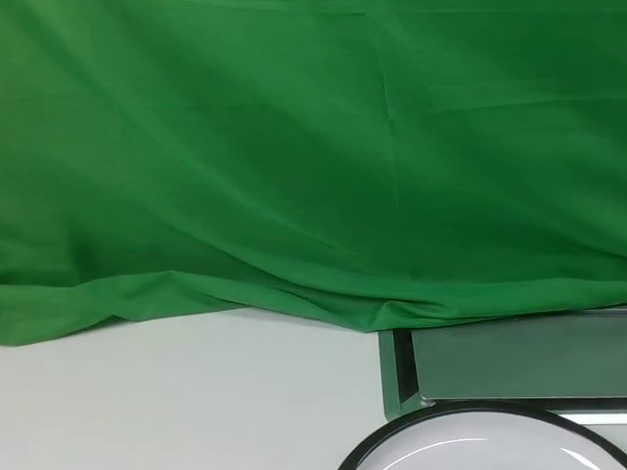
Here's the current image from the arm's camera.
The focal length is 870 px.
how far between pixel (535, 183) and pixel (337, 204)
(1) 135 millimeters (2) 71 millimeters (3) 37 millimeters (4) 257 millimeters
1
What's the distance between pixel (615, 26) and pixel (285, 228)?
(1) 254 millimeters (2) 124 millimeters (3) 177 millimeters
1
Estimate depth: pixel (235, 401).
(1) 266 millimeters (2) 557 millimeters (3) 384 millimeters
2
